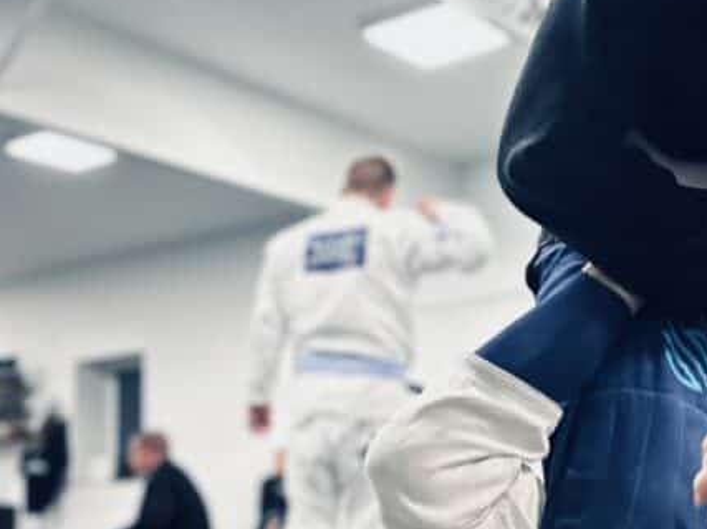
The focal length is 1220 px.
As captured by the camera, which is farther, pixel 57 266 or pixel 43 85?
pixel 57 266

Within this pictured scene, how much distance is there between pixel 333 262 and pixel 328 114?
4174 mm

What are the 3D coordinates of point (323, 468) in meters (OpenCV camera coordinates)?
(-0.09, 0.63, 3.74)

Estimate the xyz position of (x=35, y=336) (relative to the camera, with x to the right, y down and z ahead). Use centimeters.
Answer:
(-270, 62, 1054)

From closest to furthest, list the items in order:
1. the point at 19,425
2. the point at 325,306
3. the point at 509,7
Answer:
1. the point at 325,306
2. the point at 509,7
3. the point at 19,425

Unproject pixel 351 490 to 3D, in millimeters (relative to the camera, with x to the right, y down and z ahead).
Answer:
(-4, 697, 3717)

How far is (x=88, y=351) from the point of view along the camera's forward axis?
398 inches

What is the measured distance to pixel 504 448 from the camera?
1.16 m

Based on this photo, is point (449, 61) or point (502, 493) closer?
point (502, 493)

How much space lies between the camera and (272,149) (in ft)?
25.2

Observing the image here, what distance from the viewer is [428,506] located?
1.13 metres

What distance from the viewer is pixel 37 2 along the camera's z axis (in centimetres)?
596

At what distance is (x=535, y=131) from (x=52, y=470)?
30.0 ft

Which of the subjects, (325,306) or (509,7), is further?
(509,7)

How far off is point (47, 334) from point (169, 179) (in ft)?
11.3

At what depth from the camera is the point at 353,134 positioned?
8224 millimetres

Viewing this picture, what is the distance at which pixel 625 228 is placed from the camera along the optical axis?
1.15 metres

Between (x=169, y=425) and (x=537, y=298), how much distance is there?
27.4 ft

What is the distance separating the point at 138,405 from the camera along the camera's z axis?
34.2 ft

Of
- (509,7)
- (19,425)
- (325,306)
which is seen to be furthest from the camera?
(19,425)

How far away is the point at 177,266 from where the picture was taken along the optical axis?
9527 mm

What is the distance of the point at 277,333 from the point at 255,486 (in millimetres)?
4991

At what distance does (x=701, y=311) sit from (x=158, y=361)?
340 inches
